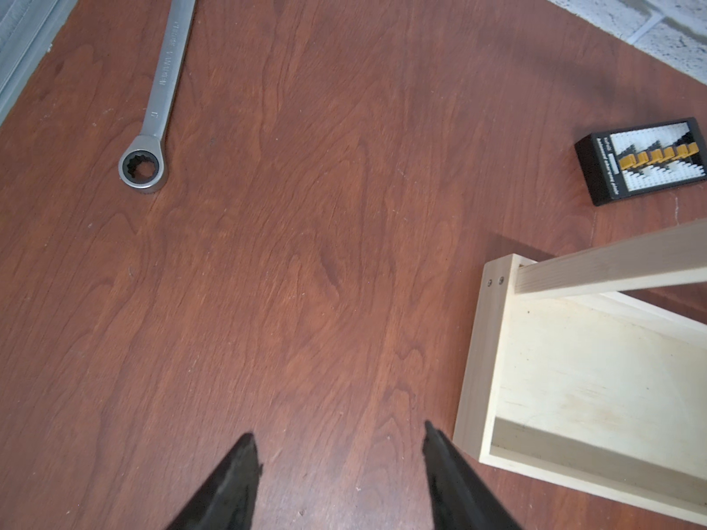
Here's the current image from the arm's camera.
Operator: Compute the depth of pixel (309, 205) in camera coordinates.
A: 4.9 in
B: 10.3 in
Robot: B
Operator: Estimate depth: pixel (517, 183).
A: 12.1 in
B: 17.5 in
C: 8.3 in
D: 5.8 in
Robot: A
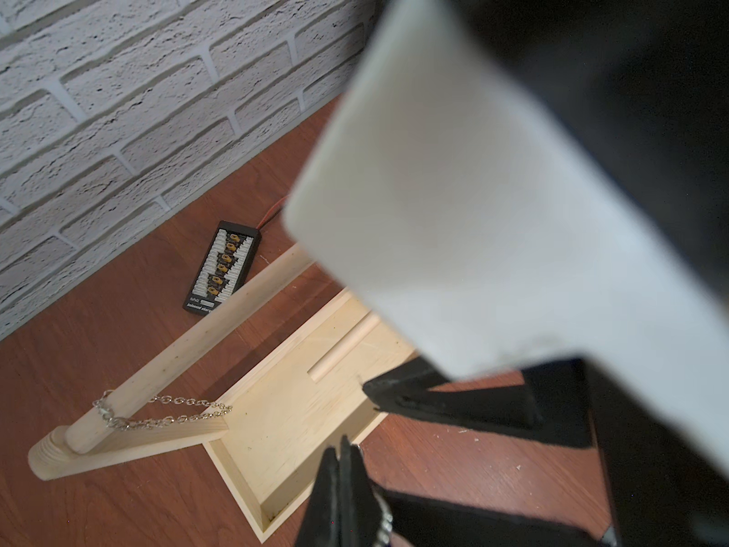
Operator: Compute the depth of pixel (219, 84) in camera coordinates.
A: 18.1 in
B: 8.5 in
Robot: A
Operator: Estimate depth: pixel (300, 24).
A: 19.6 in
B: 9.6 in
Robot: A
